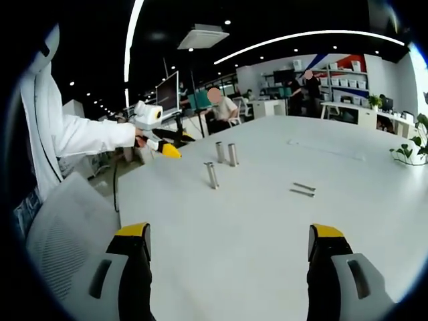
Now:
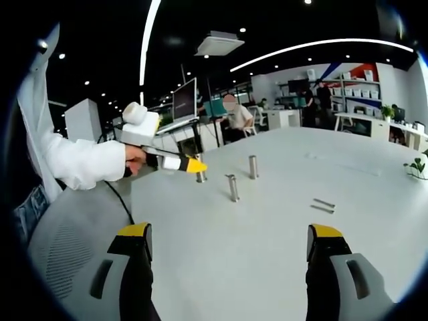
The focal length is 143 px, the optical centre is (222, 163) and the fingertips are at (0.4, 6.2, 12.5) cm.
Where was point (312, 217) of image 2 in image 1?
[293, 201]
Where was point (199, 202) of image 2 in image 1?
[180, 191]
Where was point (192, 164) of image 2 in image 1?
[167, 148]
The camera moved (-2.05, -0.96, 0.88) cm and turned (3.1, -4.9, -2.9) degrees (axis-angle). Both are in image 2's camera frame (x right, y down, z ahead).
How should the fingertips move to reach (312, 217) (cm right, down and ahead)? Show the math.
Same point in image 1: (293, 201)
Lens distortion: too large to triangulate
Estimated depth ~ 21.0 cm
Right of the camera ~ 16.6 cm
Down from the camera ~ 9.8 cm
From the fingertips = (right, down, depth) - fingertips = (16.6, 9.8, 21.0) - (0.4, 6.2, 12.5) = (16.2, 3.6, 8.5) cm
If I closed now, would that point be between the fingertips? no
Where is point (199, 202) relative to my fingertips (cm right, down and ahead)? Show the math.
Same point in image 1: (180, 191)
Lens distortion: small
Without the rotation = (180, 191) rotated by (-3.1, 4.9, 2.9) degrees = (191, 197)
Shift in x = 191 - 199 = -8 px, too small to triangulate
Estimated depth ~ 32.8 cm
Right of the camera ~ -5.3 cm
Down from the camera ~ 9.1 cm
From the fingertips = (right, down, depth) - fingertips = (-5.3, 9.1, 32.8) - (0.4, 6.2, 12.5) = (-5.7, 2.9, 20.3) cm
If I closed now, would that point be between the fingertips? no
